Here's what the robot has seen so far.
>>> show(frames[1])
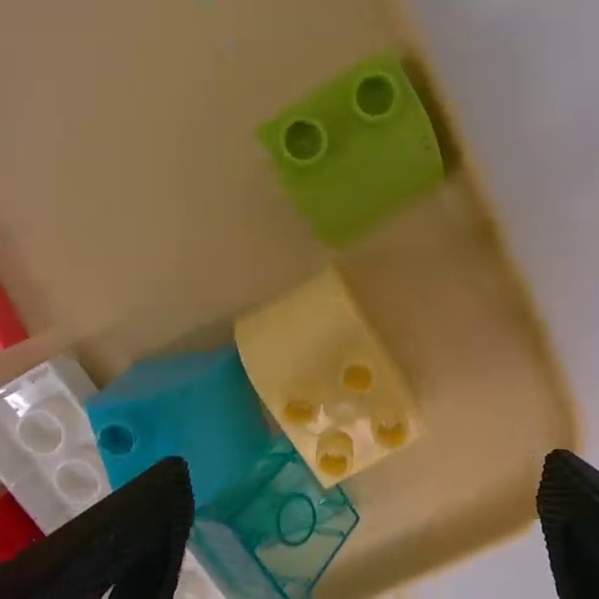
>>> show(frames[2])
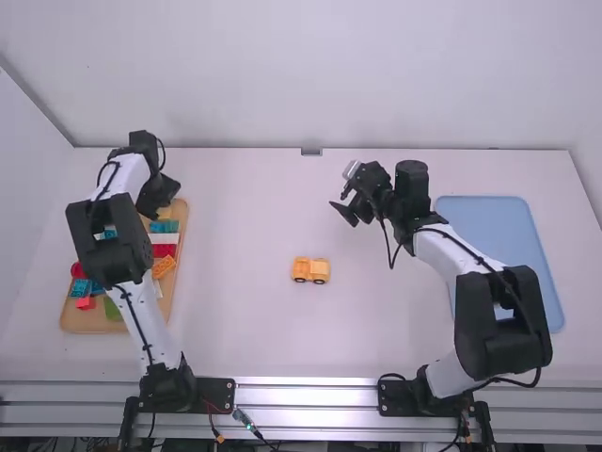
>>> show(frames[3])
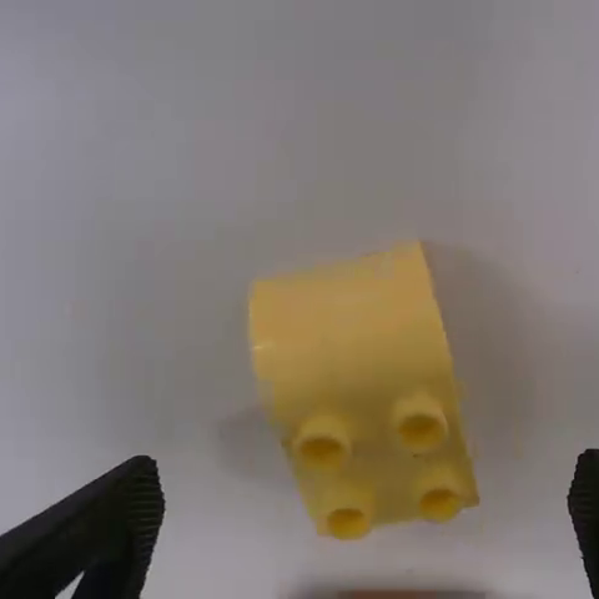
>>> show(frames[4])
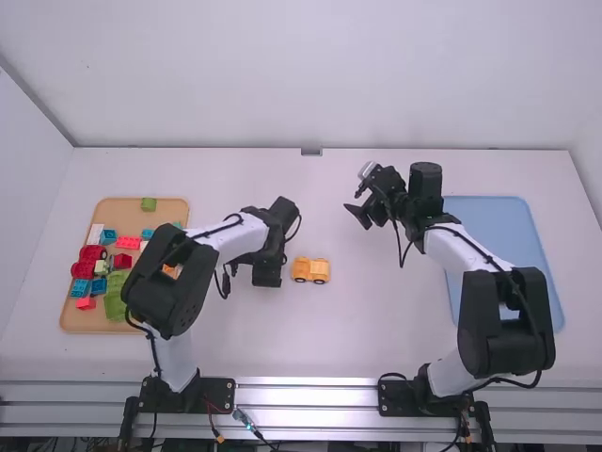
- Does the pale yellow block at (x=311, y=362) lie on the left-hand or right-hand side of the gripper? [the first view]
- left
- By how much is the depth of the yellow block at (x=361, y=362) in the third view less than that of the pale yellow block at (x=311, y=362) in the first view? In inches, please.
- 1.7 in
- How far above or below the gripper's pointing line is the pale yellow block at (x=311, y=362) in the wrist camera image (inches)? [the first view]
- up: 0.2 in
